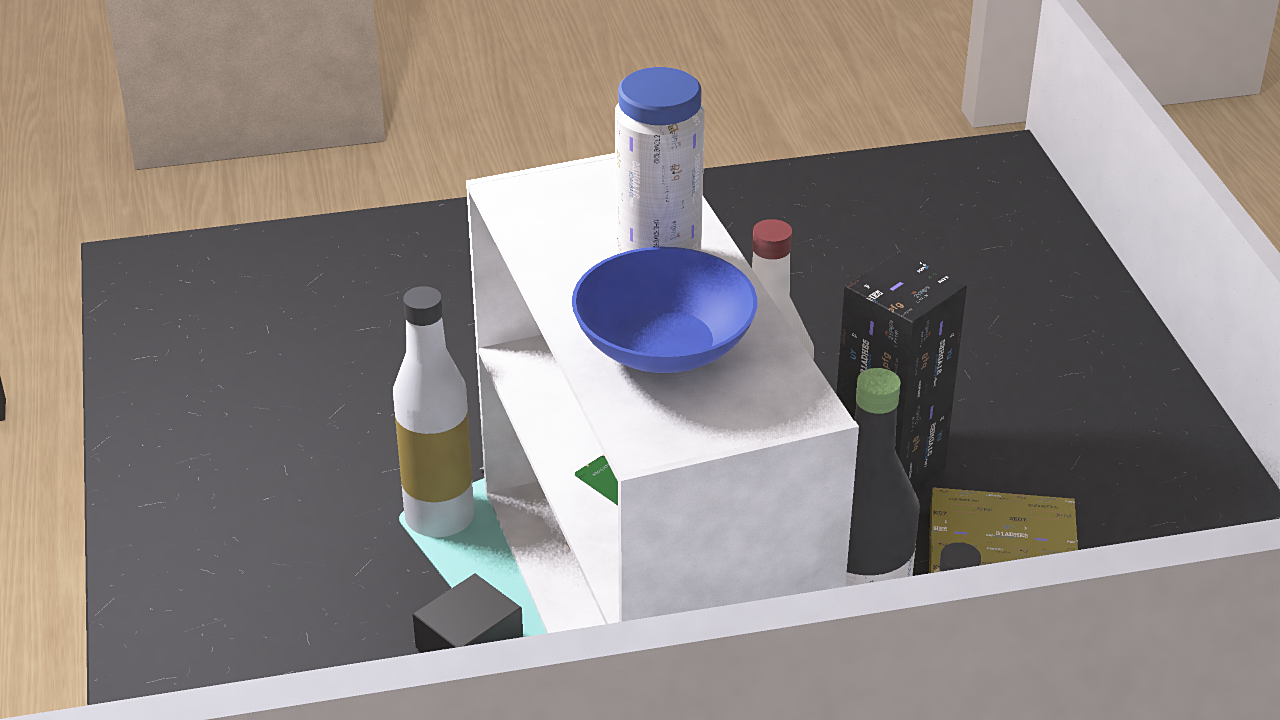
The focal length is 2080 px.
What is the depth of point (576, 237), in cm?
155.1
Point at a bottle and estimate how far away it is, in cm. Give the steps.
Location: (432, 424)
Edge pixels: (395, 414), (467, 409)
Size in the image = sqrt((467 - 395)**2 + (414 - 409)**2) = 72 px
Real size ~ 5.9 cm
Depth = focal length * real size / size in the image = 2080 * 5.9 / 72 = 170.4 cm
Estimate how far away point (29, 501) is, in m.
2.704
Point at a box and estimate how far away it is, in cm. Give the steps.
Location: (911, 343)
Edge pixels: (839, 362), (955, 376)
Size in the image = sqrt((955 - 839)**2 + (376 - 362)**2) = 117 px
Real size ~ 10.0 cm
Depth = focal length * real size / size in the image = 2080 * 10.0 / 117 = 177.8 cm
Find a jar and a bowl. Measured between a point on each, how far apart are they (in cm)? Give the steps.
Jar: at (659, 160), depth ~ 143.0 cm
Bowl: at (664, 308), depth ~ 147.2 cm
Offset in the image plane ~ 10.1 cm
Depth offset = 147.2 - 143.0 = 4.2 cm
Total distance = sqrt(offset in the image plane**2 + depth offset**2) = sqrt(10.1**2 + 4.2**2) = 10.9 cm
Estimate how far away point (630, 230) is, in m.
1.476
